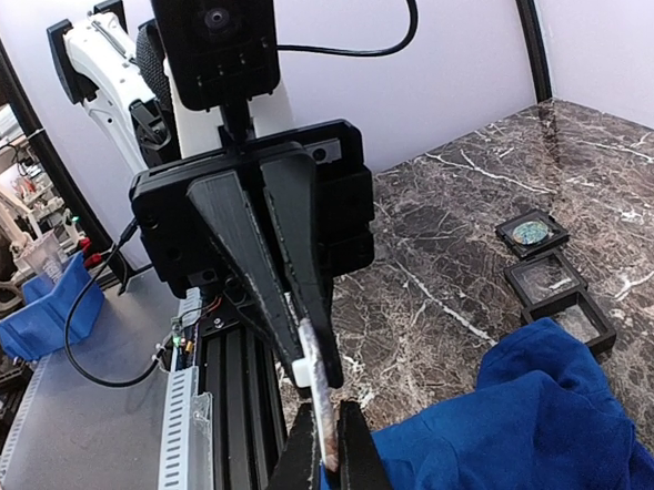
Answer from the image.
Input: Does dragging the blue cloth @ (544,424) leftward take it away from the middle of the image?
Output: no
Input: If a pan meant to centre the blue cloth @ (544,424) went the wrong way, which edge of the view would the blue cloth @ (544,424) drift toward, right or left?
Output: right
